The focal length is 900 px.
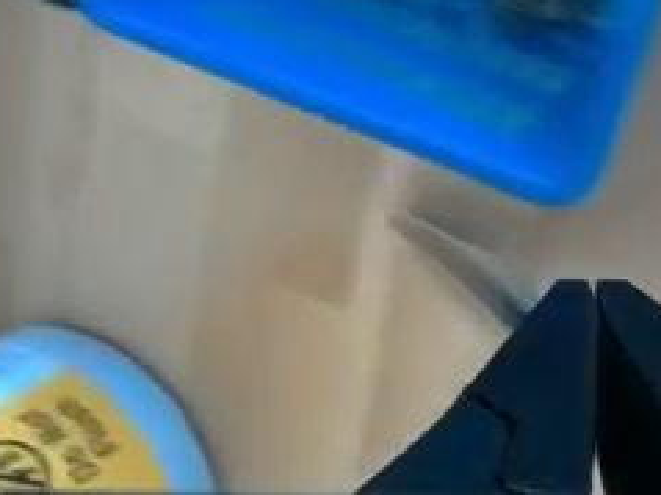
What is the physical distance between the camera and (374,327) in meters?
0.25

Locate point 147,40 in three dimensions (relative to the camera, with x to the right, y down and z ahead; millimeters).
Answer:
(-35, -41, 181)

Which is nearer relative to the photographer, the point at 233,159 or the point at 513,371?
the point at 513,371

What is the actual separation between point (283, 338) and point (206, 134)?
0.202ft

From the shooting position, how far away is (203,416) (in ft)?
0.96

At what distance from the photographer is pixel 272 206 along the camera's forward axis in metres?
0.25

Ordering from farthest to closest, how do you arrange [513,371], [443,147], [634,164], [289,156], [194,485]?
[194,485] > [289,156] > [634,164] > [443,147] > [513,371]

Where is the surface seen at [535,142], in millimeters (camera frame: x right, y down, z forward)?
(35, -18, 151)

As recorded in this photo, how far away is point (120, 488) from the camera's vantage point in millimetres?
267

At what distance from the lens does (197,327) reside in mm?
281

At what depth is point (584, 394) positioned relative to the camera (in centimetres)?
7.4

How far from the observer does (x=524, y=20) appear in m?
0.19

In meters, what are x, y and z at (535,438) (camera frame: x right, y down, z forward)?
(0.015, 0.014, 0.066)

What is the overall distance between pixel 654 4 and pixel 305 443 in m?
0.18

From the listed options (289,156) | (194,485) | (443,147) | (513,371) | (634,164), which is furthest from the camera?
(194,485)

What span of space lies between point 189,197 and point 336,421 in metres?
0.08

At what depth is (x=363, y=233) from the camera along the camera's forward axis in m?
0.24

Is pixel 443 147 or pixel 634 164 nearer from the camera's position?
pixel 443 147

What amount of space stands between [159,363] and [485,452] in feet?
0.78

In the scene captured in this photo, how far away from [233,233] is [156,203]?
2.7 cm

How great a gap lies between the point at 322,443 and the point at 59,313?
9.8 cm

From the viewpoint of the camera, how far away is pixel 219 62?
0.17 metres
